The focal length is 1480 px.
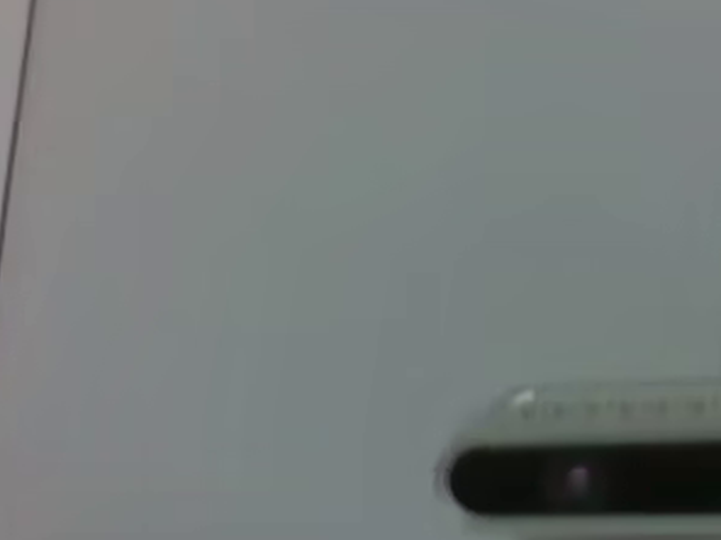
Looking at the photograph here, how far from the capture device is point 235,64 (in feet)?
2.545

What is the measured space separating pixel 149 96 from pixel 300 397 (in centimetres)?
17.2

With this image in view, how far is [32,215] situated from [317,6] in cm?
18.0

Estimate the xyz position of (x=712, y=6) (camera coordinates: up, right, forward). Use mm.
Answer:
(134, 179, 761)

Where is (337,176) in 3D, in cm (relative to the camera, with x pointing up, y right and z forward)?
(4.8, -1.2, 76.6)

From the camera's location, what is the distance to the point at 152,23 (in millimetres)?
782

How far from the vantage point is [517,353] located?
0.749 metres

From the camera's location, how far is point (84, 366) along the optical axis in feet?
2.518

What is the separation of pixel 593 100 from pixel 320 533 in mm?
261

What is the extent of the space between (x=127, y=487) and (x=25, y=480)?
0.052 metres

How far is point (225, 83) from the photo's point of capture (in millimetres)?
775

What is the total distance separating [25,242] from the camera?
776 millimetres

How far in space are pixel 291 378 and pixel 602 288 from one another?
0.542 feet

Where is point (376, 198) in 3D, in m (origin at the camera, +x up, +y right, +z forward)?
(0.037, 0.008, 0.763)

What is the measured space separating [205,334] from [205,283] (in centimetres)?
2.6

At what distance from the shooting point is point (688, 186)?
2.474 ft

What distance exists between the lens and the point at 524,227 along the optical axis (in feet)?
2.479

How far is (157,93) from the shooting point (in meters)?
0.778
